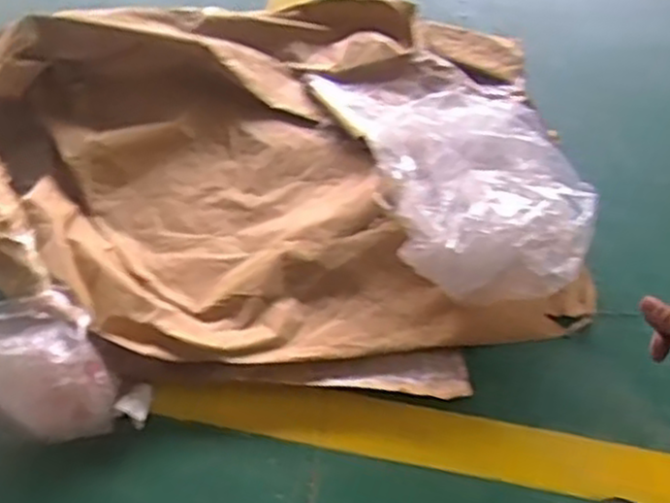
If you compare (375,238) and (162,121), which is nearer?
(375,238)

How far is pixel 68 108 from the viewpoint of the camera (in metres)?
1.960

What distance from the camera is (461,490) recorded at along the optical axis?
1.494 m

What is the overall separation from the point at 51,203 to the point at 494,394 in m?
1.123

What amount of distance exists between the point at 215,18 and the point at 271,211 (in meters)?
0.582

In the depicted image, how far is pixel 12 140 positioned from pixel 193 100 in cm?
49.0

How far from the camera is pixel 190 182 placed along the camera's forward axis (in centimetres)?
185.6

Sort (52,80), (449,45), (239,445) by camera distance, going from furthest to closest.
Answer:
(449,45) > (52,80) > (239,445)

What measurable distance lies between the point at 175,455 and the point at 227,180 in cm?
70.4

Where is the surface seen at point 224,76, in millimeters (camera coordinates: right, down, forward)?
(-293, -463, 1966)

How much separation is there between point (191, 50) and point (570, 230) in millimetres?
1064

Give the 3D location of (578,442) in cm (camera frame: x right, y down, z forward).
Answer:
(49.7, 38.9, 153.5)

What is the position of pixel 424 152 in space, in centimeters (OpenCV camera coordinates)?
(20.9, -23.1, 175.4)

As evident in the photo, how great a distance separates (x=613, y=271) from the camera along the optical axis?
2.038 meters

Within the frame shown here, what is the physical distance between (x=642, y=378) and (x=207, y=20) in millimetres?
1398

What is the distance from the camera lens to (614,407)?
1592mm

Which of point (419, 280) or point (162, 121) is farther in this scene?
point (162, 121)

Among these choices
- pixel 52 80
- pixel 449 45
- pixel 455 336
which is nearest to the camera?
pixel 455 336

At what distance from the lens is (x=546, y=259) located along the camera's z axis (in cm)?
160.0

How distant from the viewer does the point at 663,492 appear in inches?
58.74

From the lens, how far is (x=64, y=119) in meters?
1.969

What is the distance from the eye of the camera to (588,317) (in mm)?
1691
